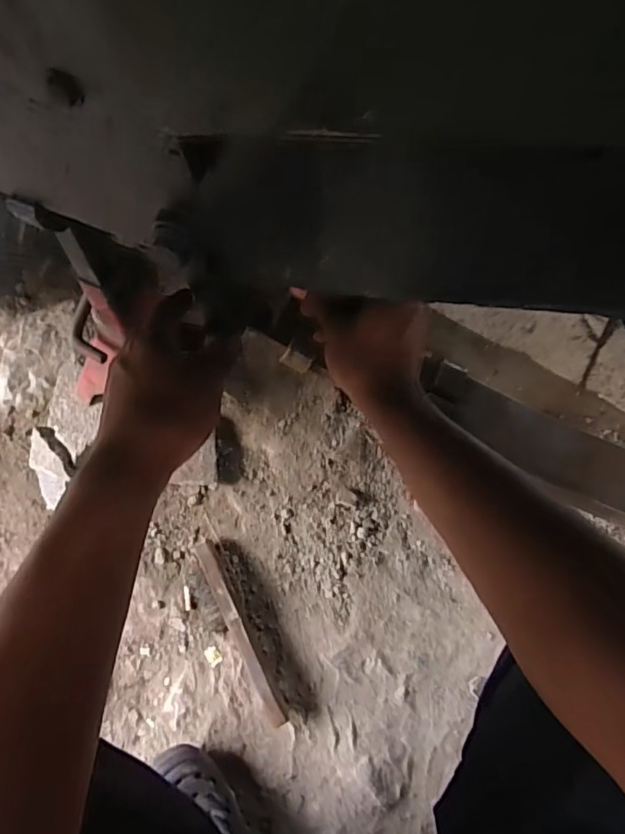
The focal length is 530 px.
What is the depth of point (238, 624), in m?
0.662
